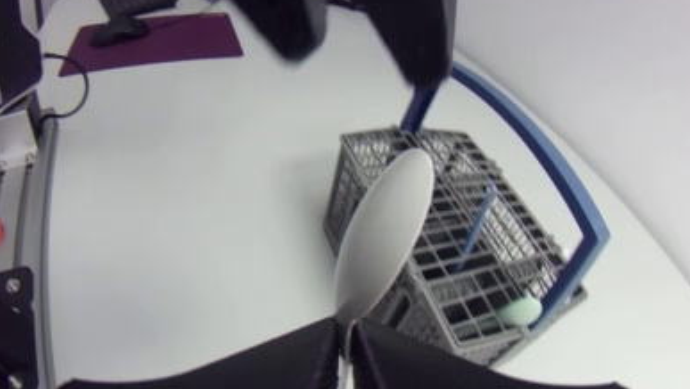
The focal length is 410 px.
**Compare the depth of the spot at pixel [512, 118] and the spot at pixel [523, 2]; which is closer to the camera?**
The spot at pixel [512, 118] is closer.

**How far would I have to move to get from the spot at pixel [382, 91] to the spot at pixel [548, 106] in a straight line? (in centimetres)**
About 37.6 centimeters, straight-line.

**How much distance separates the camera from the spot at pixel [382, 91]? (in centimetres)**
Somewhere near 70.1 centimeters.

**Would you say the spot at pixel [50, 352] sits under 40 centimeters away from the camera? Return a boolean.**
true

